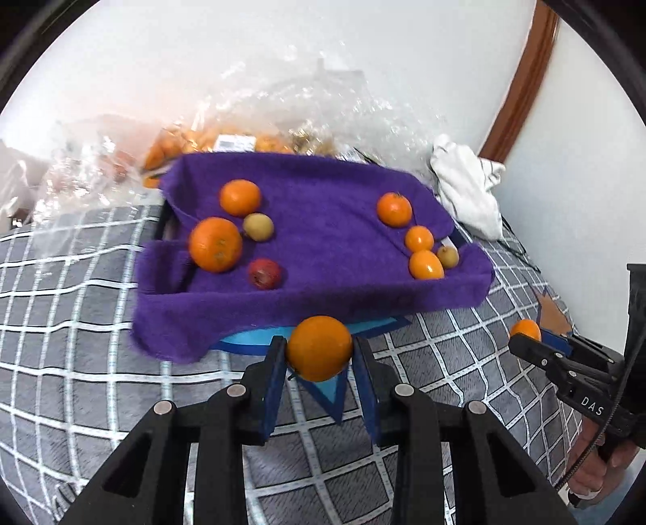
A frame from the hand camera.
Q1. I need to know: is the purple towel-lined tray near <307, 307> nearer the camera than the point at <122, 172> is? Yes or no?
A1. yes

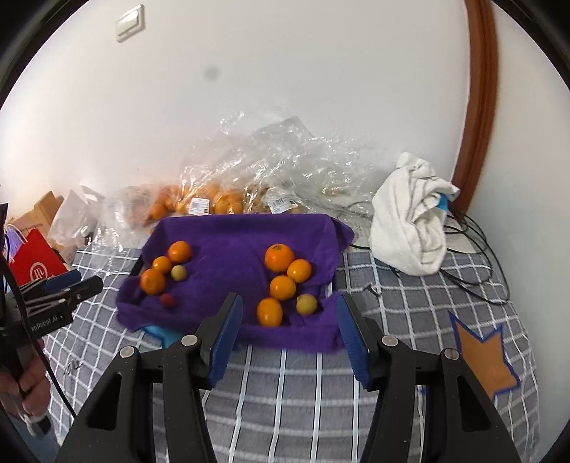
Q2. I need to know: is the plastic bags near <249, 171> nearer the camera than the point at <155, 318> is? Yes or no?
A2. no

